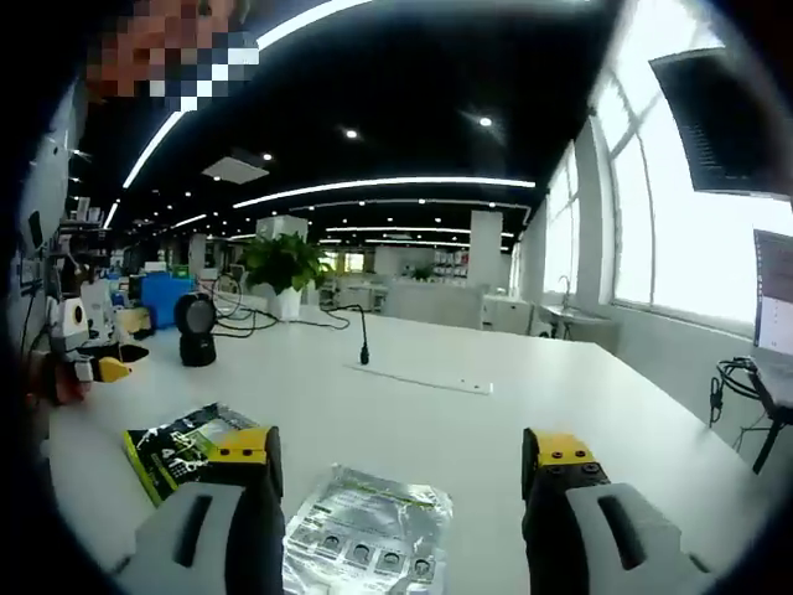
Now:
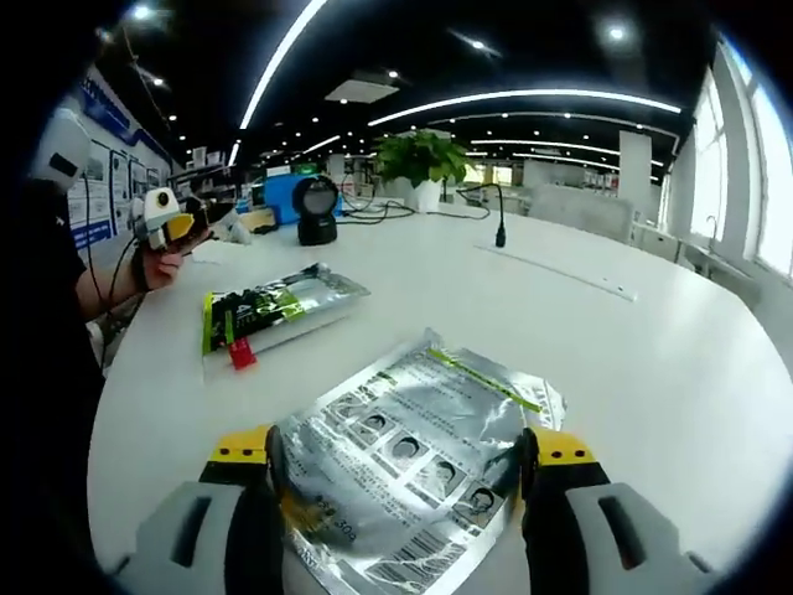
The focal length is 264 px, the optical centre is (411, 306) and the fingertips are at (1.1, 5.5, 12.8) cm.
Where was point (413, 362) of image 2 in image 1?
[335, 493]
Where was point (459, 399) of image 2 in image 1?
[378, 514]
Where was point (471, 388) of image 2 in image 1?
[383, 504]
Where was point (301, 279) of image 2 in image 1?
[207, 419]
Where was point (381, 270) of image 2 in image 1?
[268, 402]
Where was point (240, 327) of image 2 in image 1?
[178, 477]
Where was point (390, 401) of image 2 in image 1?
[333, 524]
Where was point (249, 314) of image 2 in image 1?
[178, 461]
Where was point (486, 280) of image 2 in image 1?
[361, 404]
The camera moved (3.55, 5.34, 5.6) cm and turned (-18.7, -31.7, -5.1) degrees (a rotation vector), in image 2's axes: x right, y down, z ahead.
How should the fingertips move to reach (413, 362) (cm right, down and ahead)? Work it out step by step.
In image 1: (335, 493)
Lens distortion: too large to triangulate
Estimated depth ≈ 16.7 cm
Right of the camera = (x - centre x) · depth / focal length = (413 - 411) · 16.7 / 264 = 0.1 cm
Down from the camera = (y - centre y) · depth / focal length = (362 - 306) · 16.7 / 264 = 3.5 cm
From the fingertips = (right, down, depth) - fingertips = (0.1, 3.5, 16.7) - (1.1, 5.5, 12.8) = (-1.0, -2.0, 3.9) cm
Between the fingers? no
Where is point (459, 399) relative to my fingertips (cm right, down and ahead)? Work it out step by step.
In image 1: (378, 514)
Lens distortion: too large to triangulate
Estimated depth ≈ 13.6 cm
Right of the camera ≈ 2.6 cm
Down from the camera ≈ 5.1 cm
From the fingertips = (right, down, depth) - fingertips = (2.6, 5.1, 13.6) - (1.1, 5.5, 12.8) = (1.5, -0.4, 0.8) cm
Between the fingers? maybe
